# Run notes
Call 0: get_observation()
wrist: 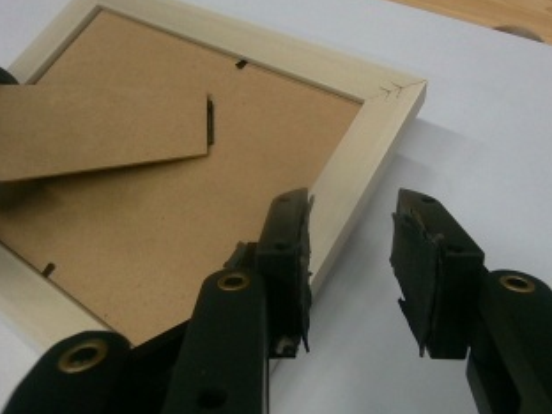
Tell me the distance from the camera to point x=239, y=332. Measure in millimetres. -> roughly 59 mm
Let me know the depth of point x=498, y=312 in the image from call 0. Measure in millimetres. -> roughly 60 mm
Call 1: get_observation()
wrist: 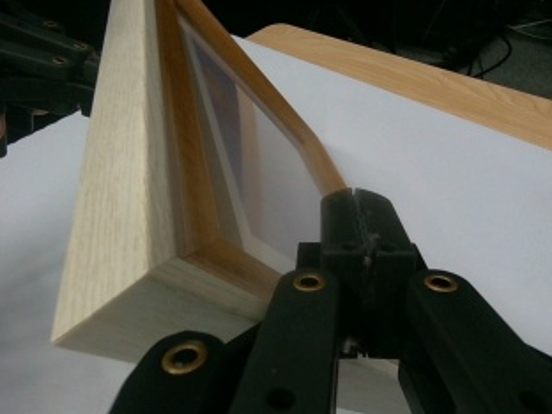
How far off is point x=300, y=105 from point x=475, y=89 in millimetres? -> roughly 195 mm
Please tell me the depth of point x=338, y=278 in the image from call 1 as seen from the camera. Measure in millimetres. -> roughly 80 mm
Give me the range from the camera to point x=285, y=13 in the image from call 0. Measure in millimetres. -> roughly 316 mm
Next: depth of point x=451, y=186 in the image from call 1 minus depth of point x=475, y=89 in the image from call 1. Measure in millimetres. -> roughly -112 mm
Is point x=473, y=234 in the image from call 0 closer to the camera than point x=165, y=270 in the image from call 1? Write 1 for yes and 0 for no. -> 0
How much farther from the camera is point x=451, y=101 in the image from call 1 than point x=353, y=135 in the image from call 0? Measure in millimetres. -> 213 mm
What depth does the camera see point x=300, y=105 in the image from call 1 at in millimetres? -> roughly 416 mm
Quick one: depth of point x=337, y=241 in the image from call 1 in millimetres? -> roughly 83 mm
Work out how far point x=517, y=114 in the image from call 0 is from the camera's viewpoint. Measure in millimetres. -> roughly 226 mm
